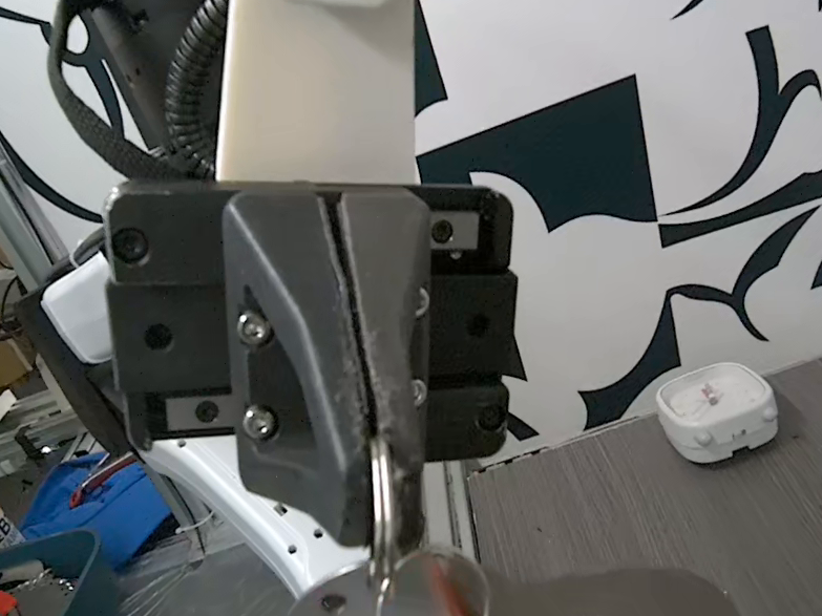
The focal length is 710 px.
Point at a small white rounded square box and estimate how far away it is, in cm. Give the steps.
Pixel: (718, 404)
Edges: (664, 431), (771, 390)
Size in the image = √((771 − 664)² + (431 − 390)²) = 115 px
Physical size ≈ 9.6 cm
Depth = focal length × physical size ÷ size in the image = 710 × 9.6 ÷ 115 = 59.3 cm
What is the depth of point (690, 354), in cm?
76.3
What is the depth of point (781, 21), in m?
0.61
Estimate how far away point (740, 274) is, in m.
0.72
